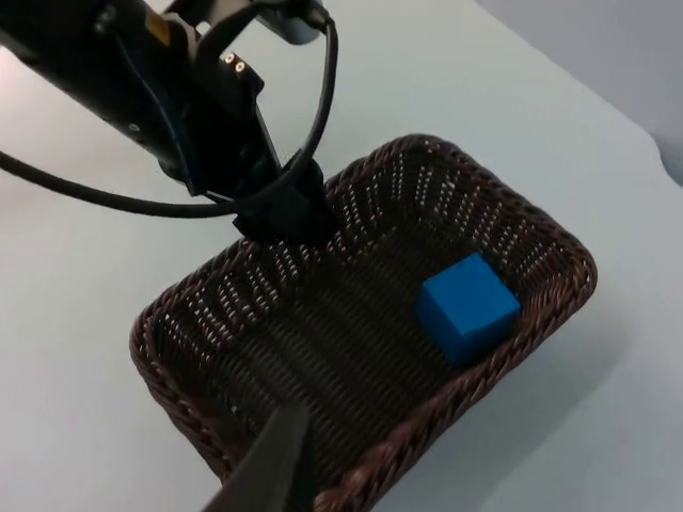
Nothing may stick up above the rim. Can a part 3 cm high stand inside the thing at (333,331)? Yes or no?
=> yes
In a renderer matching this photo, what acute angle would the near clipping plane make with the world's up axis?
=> 56 deg
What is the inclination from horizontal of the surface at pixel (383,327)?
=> 1 deg
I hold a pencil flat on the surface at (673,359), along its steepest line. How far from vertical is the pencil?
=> 90 deg
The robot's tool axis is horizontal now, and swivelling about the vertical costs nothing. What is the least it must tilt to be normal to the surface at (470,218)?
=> 21 deg
